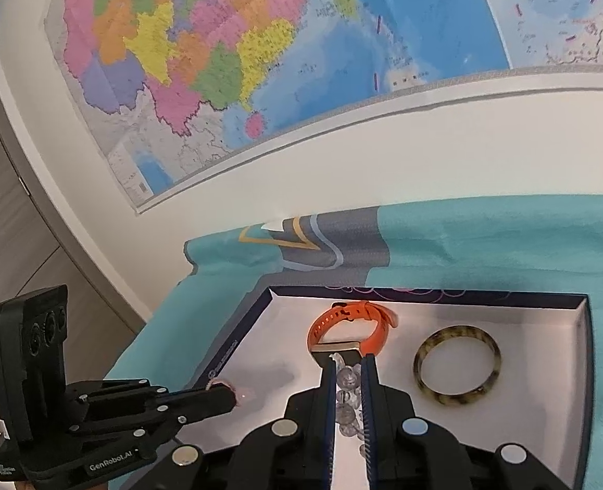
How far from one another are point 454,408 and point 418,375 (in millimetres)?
35

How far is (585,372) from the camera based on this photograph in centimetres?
11.6

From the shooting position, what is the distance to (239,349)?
0.303 meters

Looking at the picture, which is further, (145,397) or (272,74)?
(272,74)

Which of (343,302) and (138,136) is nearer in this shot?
(343,302)

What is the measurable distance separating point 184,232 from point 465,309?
573 mm

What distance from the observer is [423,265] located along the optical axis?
0.308m

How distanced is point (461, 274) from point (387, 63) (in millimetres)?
202

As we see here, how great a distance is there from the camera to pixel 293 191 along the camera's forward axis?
1.309ft

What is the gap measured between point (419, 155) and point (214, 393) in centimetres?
26.1

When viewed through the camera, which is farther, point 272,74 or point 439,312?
point 272,74

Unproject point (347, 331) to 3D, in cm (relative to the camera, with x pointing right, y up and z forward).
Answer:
(3.9, -7.5, 26.8)

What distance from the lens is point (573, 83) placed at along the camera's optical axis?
0.152 metres

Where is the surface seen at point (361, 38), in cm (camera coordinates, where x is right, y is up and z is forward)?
(4.4, 18.2, 23.3)

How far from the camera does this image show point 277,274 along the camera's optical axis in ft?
1.341

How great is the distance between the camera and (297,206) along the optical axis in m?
0.414

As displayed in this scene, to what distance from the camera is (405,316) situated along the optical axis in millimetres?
240

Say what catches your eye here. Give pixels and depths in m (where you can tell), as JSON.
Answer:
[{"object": "bangle", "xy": [459, 365]}, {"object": "wall map", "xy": [292, 31], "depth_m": 0.259}, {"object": "beads", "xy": [348, 397], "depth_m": 0.131}, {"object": "band", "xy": [352, 328]}]
